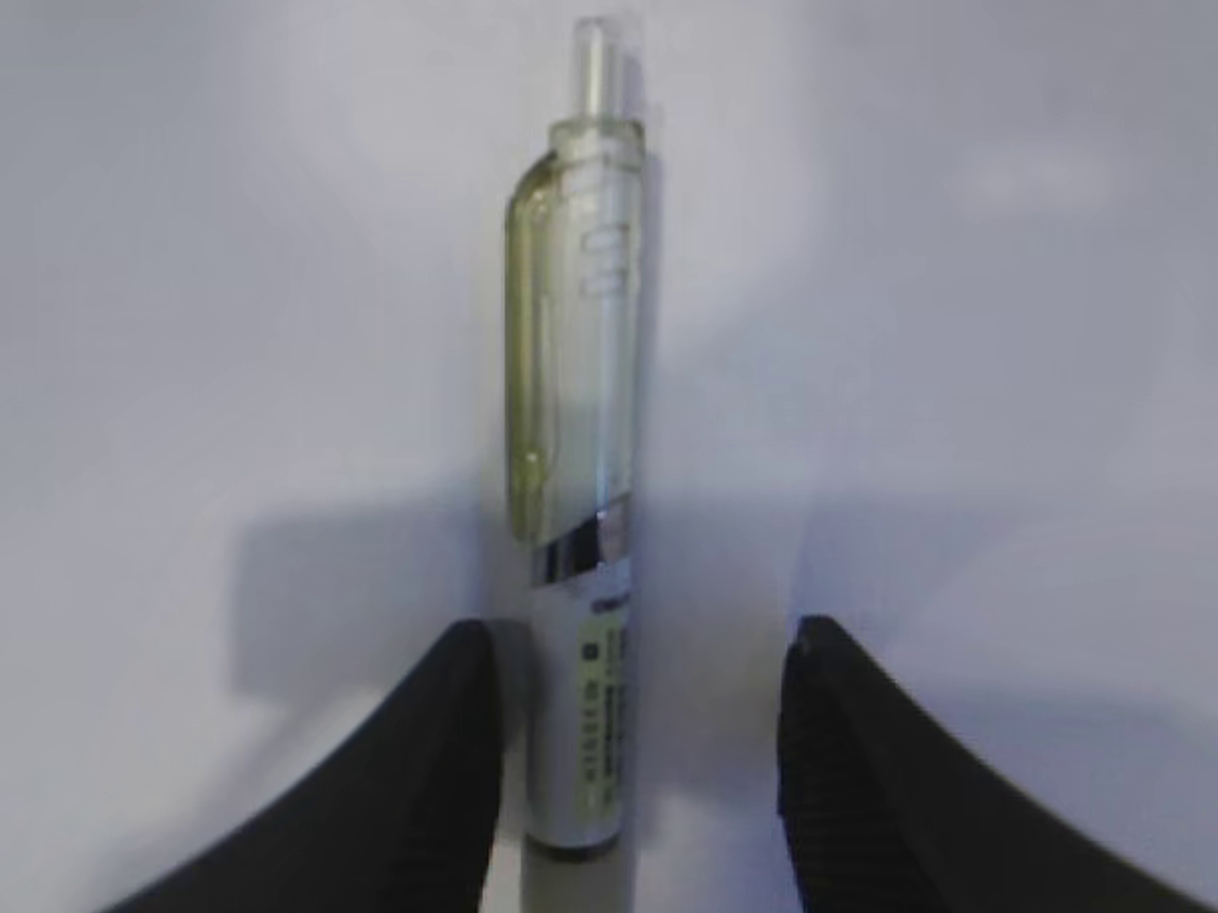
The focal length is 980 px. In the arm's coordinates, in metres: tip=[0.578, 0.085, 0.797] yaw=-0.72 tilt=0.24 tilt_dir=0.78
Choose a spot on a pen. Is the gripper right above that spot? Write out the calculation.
Pen: pixel (577, 503)
Spot straight below the gripper: (635, 648)
Gap right in the picture: about -0.007 m
Gap up in the picture: about 0.020 m
Picture right, in the arm's axes = (cos(yaw), sin(yaw)) = (cos(-0.72), sin(-0.72)) = (0.752, -0.659)
Picture up, in the arm's axes = (-sin(yaw), cos(yaw)) = (0.659, 0.752)
Move = gap right * picture right + gap up * picture up = -0.007 * (0.752, -0.659) + 0.020 * (0.659, 0.752) = (0.008, 0.020) m
New position = tip + move = (0.578, 0.085) + (0.008, 0.020) = (0.586, 0.105) m
Distance to move = sqrt(0.008^2 + 0.020^2) = 0.022 m
Lined up (within 0.02 m)? 0.022 >= 0.02, so no
